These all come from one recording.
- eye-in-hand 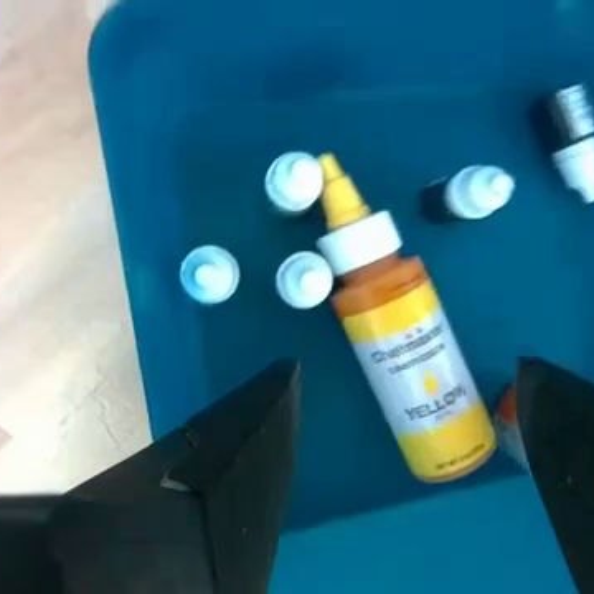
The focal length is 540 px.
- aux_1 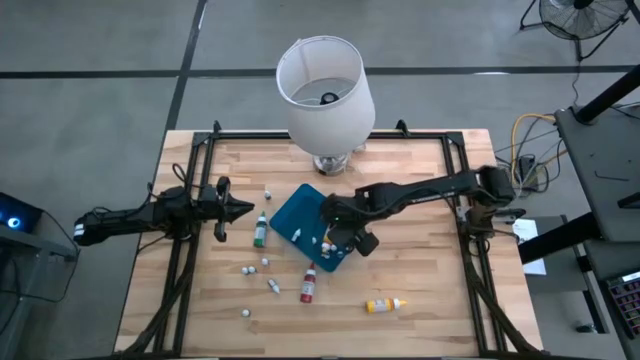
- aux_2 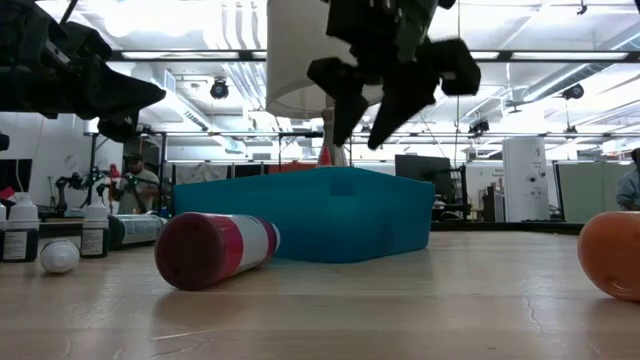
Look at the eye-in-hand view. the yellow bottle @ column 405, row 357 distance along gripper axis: 2.8 inches
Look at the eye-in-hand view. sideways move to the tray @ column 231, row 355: left by 2.5 inches
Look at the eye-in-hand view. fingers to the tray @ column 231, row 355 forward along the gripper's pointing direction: 3.4 inches
